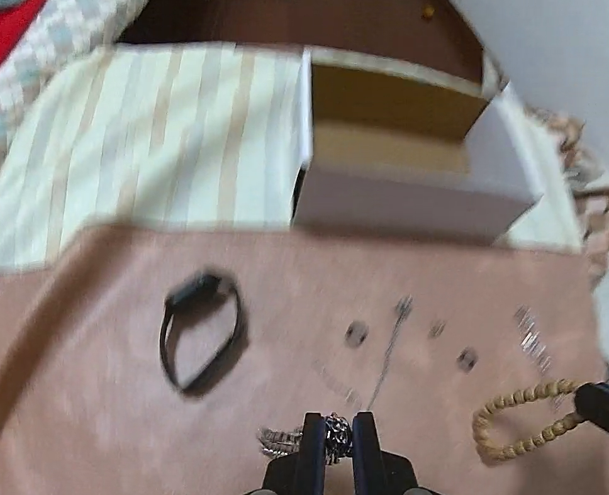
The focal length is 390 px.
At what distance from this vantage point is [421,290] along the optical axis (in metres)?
0.289

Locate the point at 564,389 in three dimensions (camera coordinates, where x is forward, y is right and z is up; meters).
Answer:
(0.180, 0.154, -0.078)

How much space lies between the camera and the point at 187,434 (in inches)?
8.49

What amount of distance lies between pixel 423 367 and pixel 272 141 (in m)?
0.227

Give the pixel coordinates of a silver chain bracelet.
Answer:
(283, 439)

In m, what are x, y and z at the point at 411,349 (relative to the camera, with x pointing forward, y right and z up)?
(0.265, 0.078, -0.073)

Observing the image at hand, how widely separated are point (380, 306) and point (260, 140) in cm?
17.5

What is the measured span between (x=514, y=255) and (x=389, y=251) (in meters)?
0.129

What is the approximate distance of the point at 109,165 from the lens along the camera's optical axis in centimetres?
29.5

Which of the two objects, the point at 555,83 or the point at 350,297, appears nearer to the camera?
the point at 350,297

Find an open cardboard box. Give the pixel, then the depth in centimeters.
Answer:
(396,146), 35.7 centimeters

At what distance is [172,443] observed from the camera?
0.211 metres

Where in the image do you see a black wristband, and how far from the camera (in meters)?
[201,339], 0.247 meters

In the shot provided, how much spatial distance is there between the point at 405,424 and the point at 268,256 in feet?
0.509

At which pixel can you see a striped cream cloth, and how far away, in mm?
(157, 146), 310 mm

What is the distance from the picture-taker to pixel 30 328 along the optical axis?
0.212 meters

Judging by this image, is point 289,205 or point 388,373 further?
point 289,205

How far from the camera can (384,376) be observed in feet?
0.829

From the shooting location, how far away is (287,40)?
1165 mm

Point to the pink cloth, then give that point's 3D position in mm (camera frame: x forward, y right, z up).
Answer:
(80, 431), at (203, -152, -112)

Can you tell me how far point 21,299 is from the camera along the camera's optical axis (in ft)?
0.764

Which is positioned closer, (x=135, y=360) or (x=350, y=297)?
(x=135, y=360)

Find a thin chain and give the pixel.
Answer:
(389, 354)
